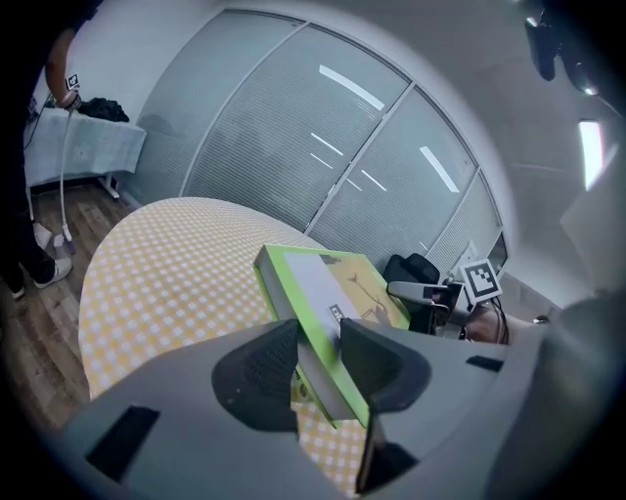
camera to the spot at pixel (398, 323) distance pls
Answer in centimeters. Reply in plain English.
Relative to the camera, the spot at pixel (398, 323) sits at a depth of 19.1 centimeters.
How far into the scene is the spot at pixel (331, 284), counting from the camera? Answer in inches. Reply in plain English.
From the lens, the spot at pixel (331, 284) is about 6.2 inches away.
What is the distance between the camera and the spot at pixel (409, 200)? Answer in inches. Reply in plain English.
Relative to the camera, the spot at pixel (409, 200) sits at a depth of 41.4 inches.
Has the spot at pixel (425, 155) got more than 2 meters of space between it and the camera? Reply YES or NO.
NO
